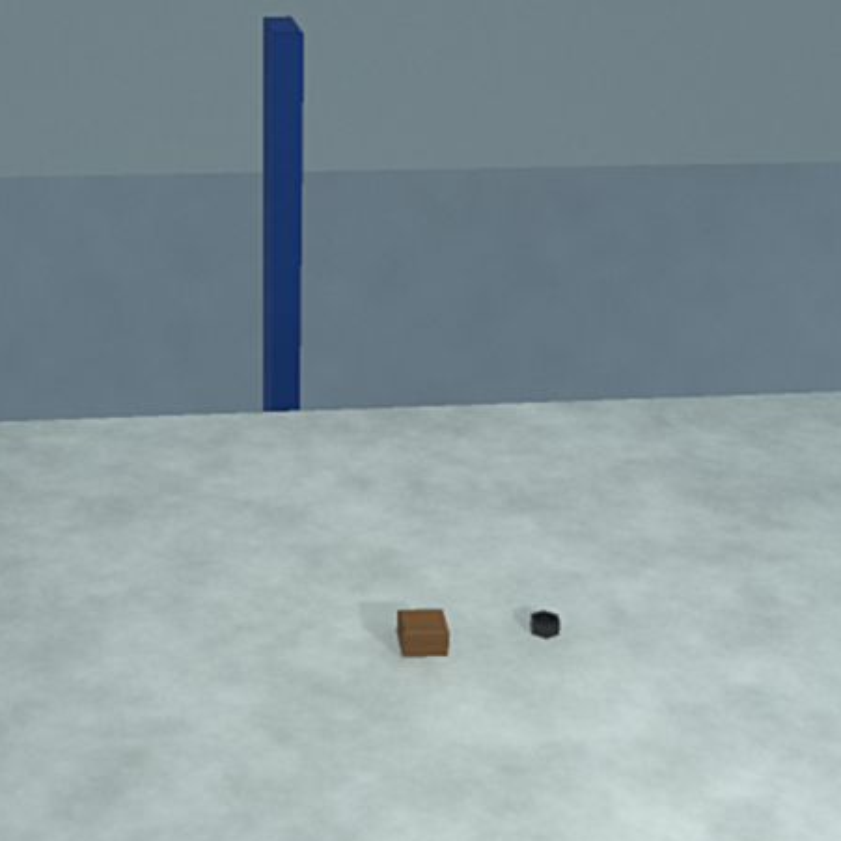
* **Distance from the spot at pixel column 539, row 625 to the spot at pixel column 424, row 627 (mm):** 85
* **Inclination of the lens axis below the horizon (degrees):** 24
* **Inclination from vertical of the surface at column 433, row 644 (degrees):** 1
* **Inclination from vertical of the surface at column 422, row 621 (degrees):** 89
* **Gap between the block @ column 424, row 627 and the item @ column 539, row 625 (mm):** 62
